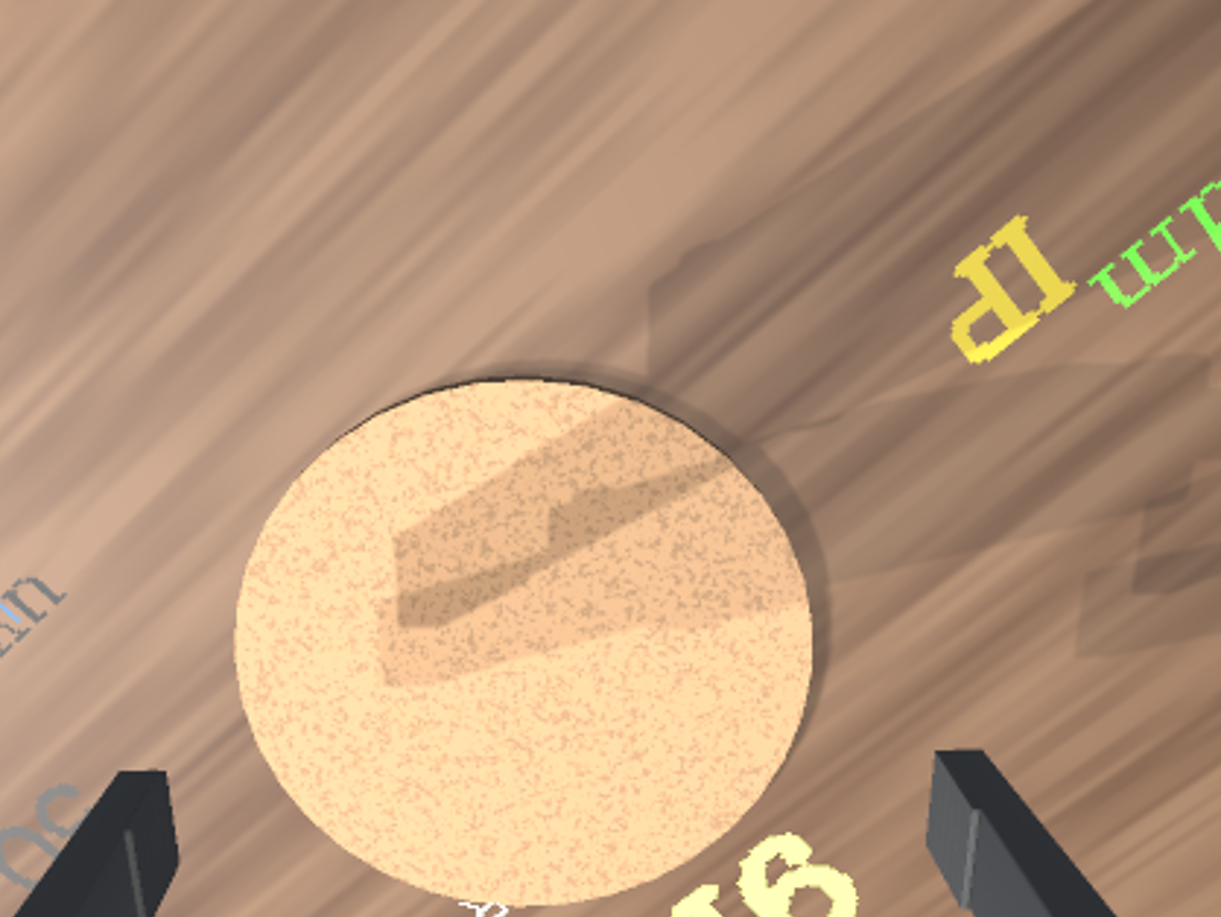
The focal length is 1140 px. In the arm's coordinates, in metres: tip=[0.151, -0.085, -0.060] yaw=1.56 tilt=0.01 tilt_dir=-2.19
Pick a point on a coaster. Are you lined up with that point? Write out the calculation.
Coaster: at (524, 641)
Spot straight below the gripper: (551, 687)
Offset right in the image: about -0.004 m
Offset up in the image: about 0.009 m
Image right, in the arm's axes = (cos(yaw), sin(yaw)) = (cos(1.56), sin(1.56)) = (0.011, 1.000)
Image up, in the arm's axes = (-sin(yaw), cos(yaw)) = (-1.000, 0.011)
Move = offset right * image right + offset up * image up = -0.004 * (0.011, 1.000) + 0.009 * (-1.000, 0.011) = (-0.009, -0.004) m
New position = tip + move = (0.151, -0.085) + (-0.009, -0.004) = (0.142, -0.089) m
Length of the move = sqrt((-0.009)^2 + (-0.004)^2) = 0.010 m
Lined up (within 0.02 m)? 0.010 < 0.02, so yes
